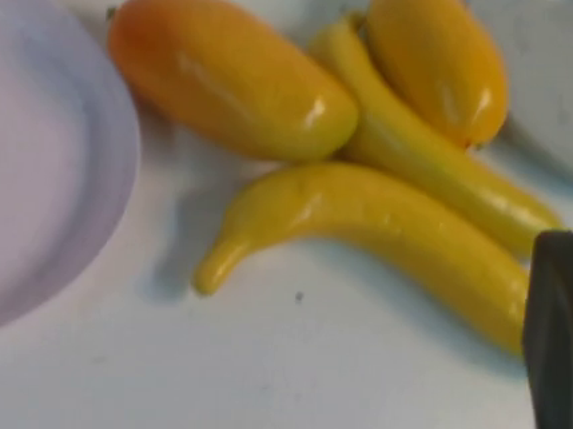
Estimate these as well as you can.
> Poking the banana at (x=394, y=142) so it drifts away from the plump yellow-orange fruit at (x=198, y=56): right or left side, as the camera sees it?
left
> After the wrist spins the camera 360 degrees about its viewing axis, where does the plump yellow-orange fruit at (x=198, y=56) appear, left or right?
left
> Which way must the camera pan, left or right, for the banana to arrive at the middle of the frame?
right
